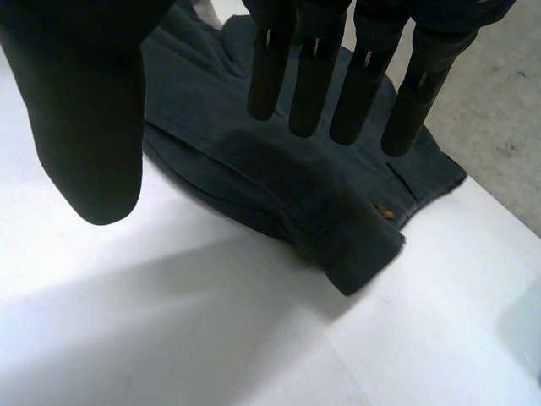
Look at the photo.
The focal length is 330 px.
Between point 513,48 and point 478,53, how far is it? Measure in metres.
0.047 metres

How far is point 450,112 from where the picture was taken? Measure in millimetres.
597 millimetres

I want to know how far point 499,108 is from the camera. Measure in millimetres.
548 millimetres

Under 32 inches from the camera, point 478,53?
yes

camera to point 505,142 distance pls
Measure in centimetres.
55.1 centimetres

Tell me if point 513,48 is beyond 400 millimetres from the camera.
yes

